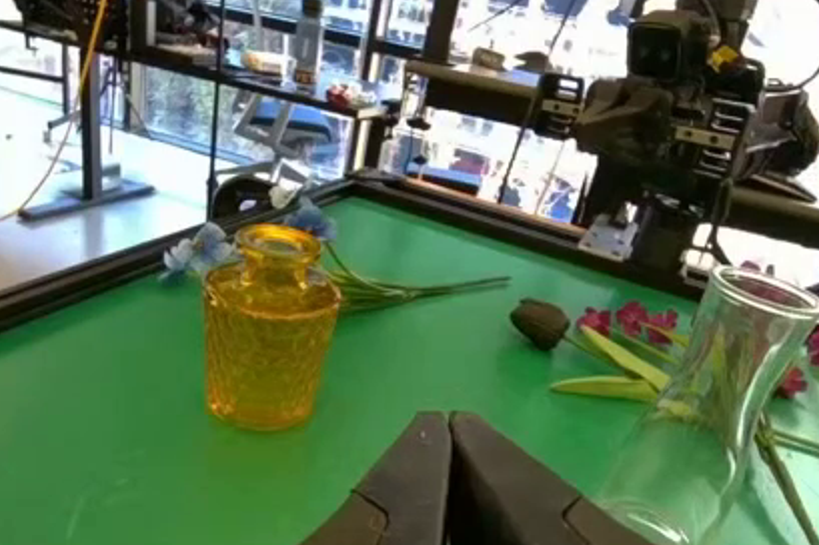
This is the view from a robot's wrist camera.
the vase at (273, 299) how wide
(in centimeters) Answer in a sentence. Edge to edge, the vase at (273, 299) spans 6.8cm.
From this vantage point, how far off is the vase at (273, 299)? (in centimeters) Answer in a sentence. Along the camera's viewing axis, the vase at (273, 299) is 33.3cm out.
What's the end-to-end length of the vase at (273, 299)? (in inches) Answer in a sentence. From one end to the other, the vase at (273, 299) is roughly 4.4in.
